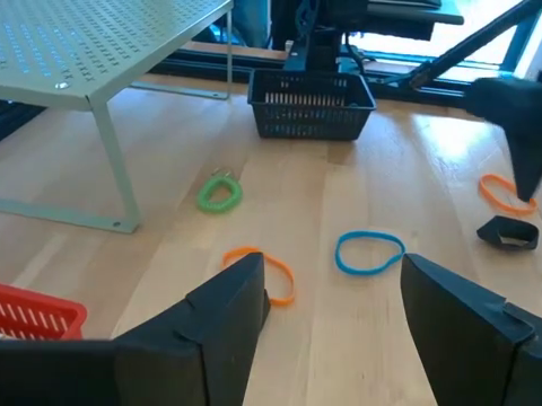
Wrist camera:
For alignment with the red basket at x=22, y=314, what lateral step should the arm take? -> The left-right offset of the red basket at x=22, y=314 with respect to the end effector is 17.4 cm to the left.
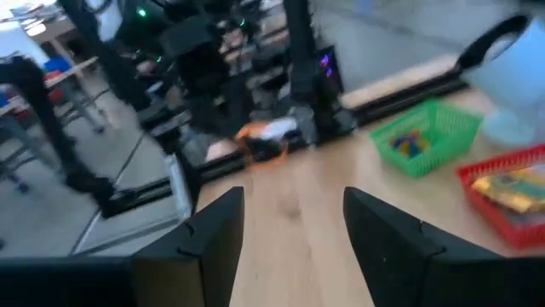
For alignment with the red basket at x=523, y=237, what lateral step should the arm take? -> The left-right offset of the red basket with respect to the end effector is 27.7 cm to the right.
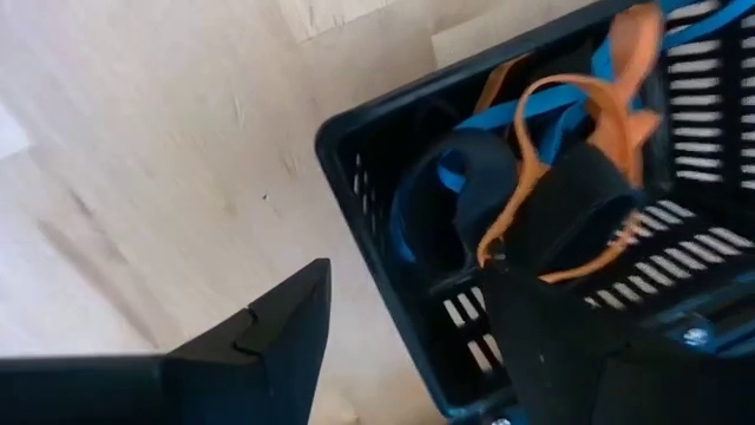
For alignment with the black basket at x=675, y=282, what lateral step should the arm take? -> The left-right offset of the black basket with respect to the end effector is 10.0 cm to the right.
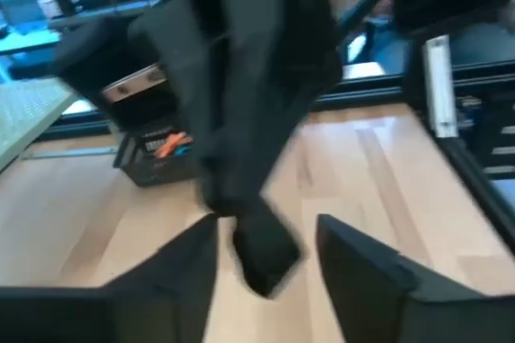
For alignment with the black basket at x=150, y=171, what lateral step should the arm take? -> The left-right offset of the black basket with respect to the end effector is 13.2 cm to the left.
